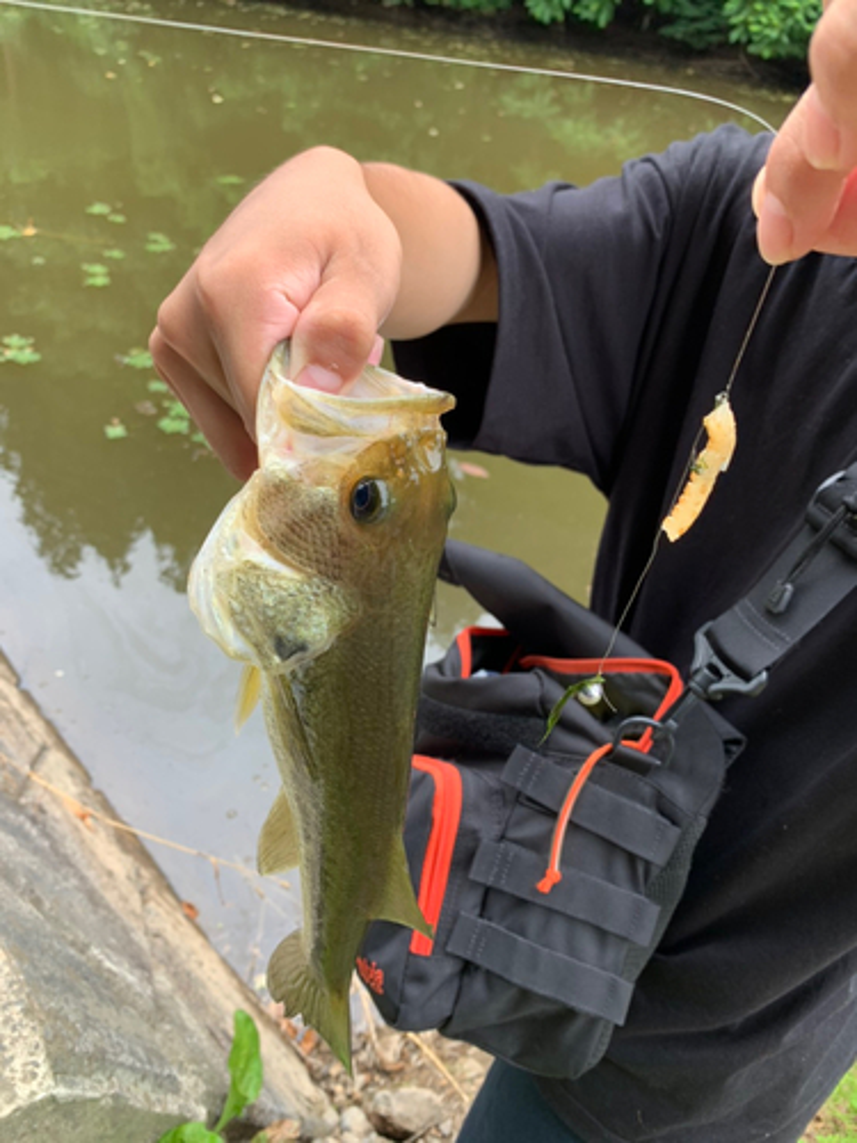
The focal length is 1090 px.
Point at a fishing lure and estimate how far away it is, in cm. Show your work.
Location: (705, 469)
Edge pixels: (673, 540), (727, 398)
Apparent size = sqrt((727 - 673)**2 + (540 - 398)**2) = 152 px
Physical size ~ 6.1 cm
Distance from the camera = focal length * physical size / apparent size = 1090 * 6.1 / 152 = 43.7 cm
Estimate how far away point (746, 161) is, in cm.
54.1
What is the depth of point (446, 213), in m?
0.516
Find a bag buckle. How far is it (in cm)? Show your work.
Location: (718, 673)
Edge pixels: (693, 654), (757, 693)
Apparent size = sqrt((757 - 693)**2 + (693 - 654)**2) = 75 px
Physical size ~ 3.2 cm
Distance from the camera = focal length * physical size / apparent size = 1090 * 3.2 / 75 = 46.5 cm
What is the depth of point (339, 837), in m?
0.463
